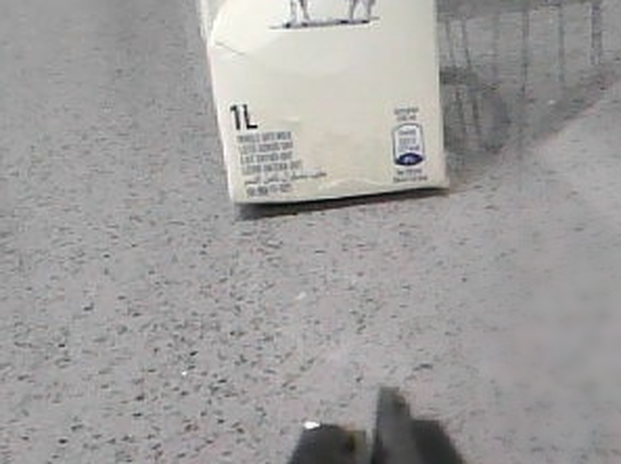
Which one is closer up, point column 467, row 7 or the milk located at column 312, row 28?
The milk located at column 312, row 28 is nearer.
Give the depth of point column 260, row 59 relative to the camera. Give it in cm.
The depth is 32.1 centimetres.
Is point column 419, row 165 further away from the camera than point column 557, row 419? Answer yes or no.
Yes.
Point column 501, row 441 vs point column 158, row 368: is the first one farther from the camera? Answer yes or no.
No.
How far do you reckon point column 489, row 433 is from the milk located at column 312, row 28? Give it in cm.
Roughly 14.5 centimetres.
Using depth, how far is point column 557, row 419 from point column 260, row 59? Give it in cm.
roughly 15.1 centimetres
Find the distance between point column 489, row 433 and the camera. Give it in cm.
Around 22.7 centimetres.
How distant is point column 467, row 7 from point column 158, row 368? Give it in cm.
35.0 centimetres or so.
